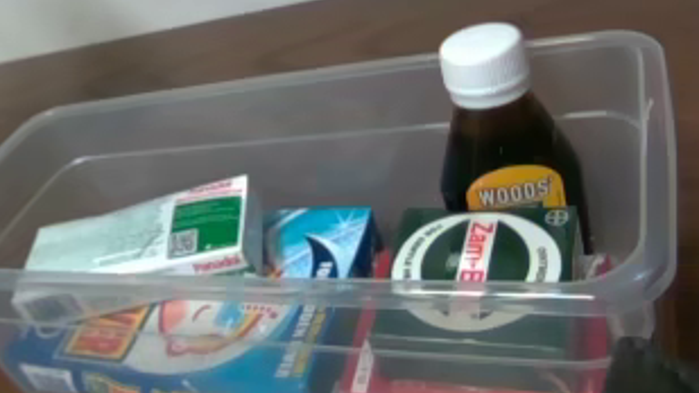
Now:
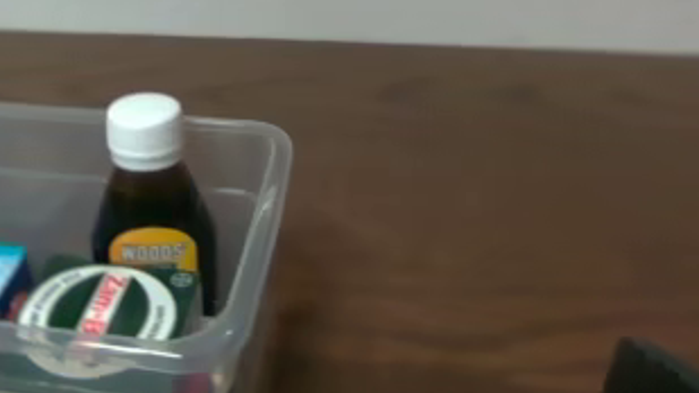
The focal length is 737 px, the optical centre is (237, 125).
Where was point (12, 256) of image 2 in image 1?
[359, 217]
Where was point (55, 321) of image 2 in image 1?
[429, 275]
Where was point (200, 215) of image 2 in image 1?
[559, 146]
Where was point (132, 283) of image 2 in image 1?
[501, 227]
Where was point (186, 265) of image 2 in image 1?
[554, 202]
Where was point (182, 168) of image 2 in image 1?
[530, 97]
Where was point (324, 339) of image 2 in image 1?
out of view
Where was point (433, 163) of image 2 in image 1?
out of view
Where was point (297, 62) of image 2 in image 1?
out of view
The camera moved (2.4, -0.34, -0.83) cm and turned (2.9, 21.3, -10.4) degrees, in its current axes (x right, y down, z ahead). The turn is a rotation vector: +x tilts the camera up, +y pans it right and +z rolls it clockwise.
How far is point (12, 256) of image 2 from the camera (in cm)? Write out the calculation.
In image 1: (359, 217)
Lens distortion: small
Corrected for the turn = (359, 217) rotated by (-2.9, -21.3, 10.4) degrees = (60, 252)
Shift in x = 60 − 12 = 48 px
Pixels from centre = 60 − 237 = -177 px
Depth = (focal length × move right − pixels from centre × move ahead) ÷ shift = (737 × 2.4 − (-177) × (-0.83)) ÷ 48 = (1768.8 − 146.91) ÷ 48 = 1621.89 ÷ 48 = 33.8 cm
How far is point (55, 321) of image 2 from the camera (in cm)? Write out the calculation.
In image 1: (429, 275)
Lens distortion: small
Corrected for the turn = (429, 275) rotated by (-2.9, -21.3, 10.4) degrees = (119, 318)
Shift in x = 119 − 55 = 64 px
Pixels from centre = 119 − 237 = -118 px
Depth = (focal length × move right − pixels from centre × move ahead) ÷ shift = (737 × 2.4 − (-118) × (-0.83)) ÷ 64 = (1768.8 − 97.94) ÷ 64 = 1670.86 ÷ 64 = 26.1 cm
